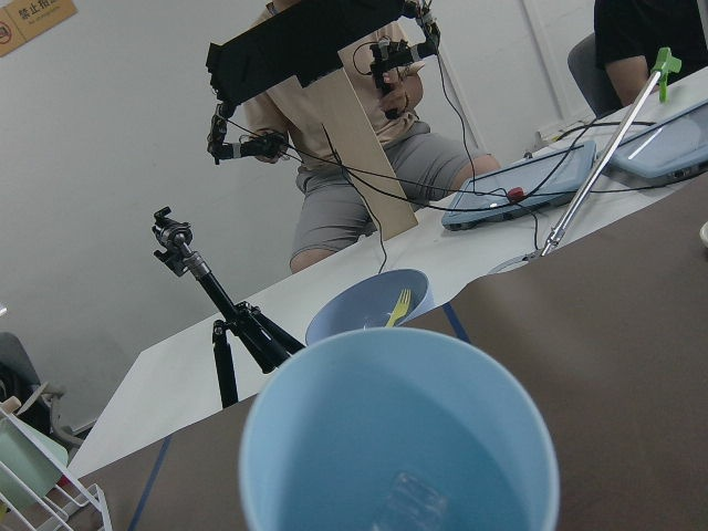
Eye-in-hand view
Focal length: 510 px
(1) Quick one: depth of point (591, 240)?
A) 32 cm B) 59 cm
Solution: B)
(2) What is the distance between point (91, 42) and point (591, 240), measured point to point?
A) 224 cm B) 103 cm
Solution: A)
(3) Point (524, 272) is how far from point (398, 246)?
A) 34 cm B) 56 cm C) 90 cm
Solution: B)
(4) Estimate the distance between the camera and point (436, 173).
A) 137 cm B) 77 cm C) 43 cm D) 246 cm
Solution: A)
(5) What's the depth to point (91, 42)?
A) 212 cm B) 435 cm C) 890 cm D) 104 cm
Solution: A)
(6) Can you tell how far point (398, 246) is from the camera?
A) 114 cm B) 72 cm
Solution: A)
(7) What is the direct line distance between point (436, 173) and point (538, 43)?
A) 135 cm B) 37 cm C) 71 cm D) 19 cm
Solution: A)
(8) camera to point (524, 272) distance pls
A) 60 cm B) 88 cm
Solution: A)
